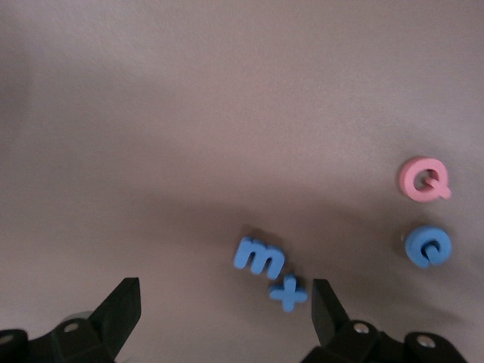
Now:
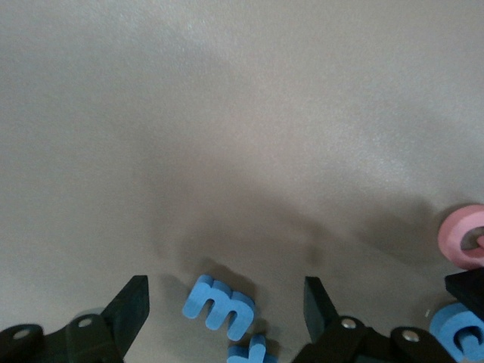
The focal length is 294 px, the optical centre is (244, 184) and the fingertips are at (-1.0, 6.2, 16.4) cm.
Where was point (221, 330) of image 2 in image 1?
[263, 273]
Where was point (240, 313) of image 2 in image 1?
[275, 258]
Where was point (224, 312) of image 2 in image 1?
[263, 259]
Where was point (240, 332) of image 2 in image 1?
[276, 272]
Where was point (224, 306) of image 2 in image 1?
[263, 255]
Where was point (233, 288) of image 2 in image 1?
[267, 243]
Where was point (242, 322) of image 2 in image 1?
[277, 265]
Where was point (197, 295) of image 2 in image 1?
[243, 250]
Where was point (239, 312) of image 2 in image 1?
[274, 257]
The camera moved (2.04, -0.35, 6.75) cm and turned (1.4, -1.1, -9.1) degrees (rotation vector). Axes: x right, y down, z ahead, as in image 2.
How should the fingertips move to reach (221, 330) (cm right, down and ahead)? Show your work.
Same point in image 1: (263, 273)
Lens distortion: small
Without the rotation = (263, 273) rotated by (-1.4, 1.1, 9.1) degrees = (254, 283)
Shift in y = 283 − 330 = -47 px
Pixels from centre = 283 − 184 = 99 px
Depth = (focal length × move down − pixels from centre × move ahead) / shift = (294 × (-0.35) − 99 × 6.75) / (-47) = (-102.9 − 668.25) / (-47) = -771.15 / (-47) = 16.4 cm
Right of the camera = (x − centre x) × depth / focal length = (221 − 244) × 16.4 / 294 = -1.3 cm
Down from the camera = (y − centre y) × depth / focal length = (330 − 184) × 16.4 / 294 = 8.1 cm
Offset = (right, down, depth) − fingertips = (-1.3, 8.1, 16.4) − (-1.0, 6.2, 16.4) = (-0.3, 1.9, 0.0) cm
If I closed now, would that point be between the fingertips? no
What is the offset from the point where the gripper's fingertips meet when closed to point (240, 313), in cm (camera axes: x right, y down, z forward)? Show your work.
Same point in image 1: (275, 258)
Lens distortion: small
Without the rotation = (275, 258) rotated by (-1.4, 1.1, 9.1) degrees = (268, 270)
Shift in y = 270 − 313 = -43 px
Pixels from centre = 270 − 184 = 86 px
Depth = (focal length × move down − pixels from centre × move ahead) / shift = (294 × (-0.35) − 86 × 6.75) / (-43) = (-102.9 − 580.5) / (-43) = -683.4 / (-43) = 15.9 cm
Right of the camera = (x − centre x) × depth / focal length = (240 − 244) × 15.9 / 294 = -0.2 cm
Down from the camera = (y − centre y) × depth / focal length = (313 − 184) × 15.9 / 294 = 7.0 cm
Offset = (right, down, depth) − fingertips = (-0.2, 7.0, 15.9) − (-1.0, 6.2, 16.4) = (0.8, 0.8, -0.5) cm
If I closed now, would that point be between the fingertips? yes
